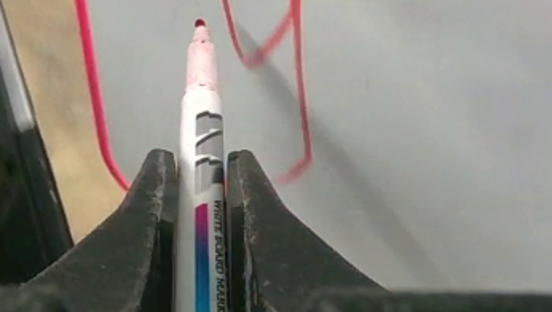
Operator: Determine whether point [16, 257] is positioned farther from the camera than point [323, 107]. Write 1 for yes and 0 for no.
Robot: 1
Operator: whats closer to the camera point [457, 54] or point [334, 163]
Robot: Point [457, 54].
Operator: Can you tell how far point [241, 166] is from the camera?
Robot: 13.1 centimetres.
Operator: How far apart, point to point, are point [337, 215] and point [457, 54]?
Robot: 8.1 centimetres.
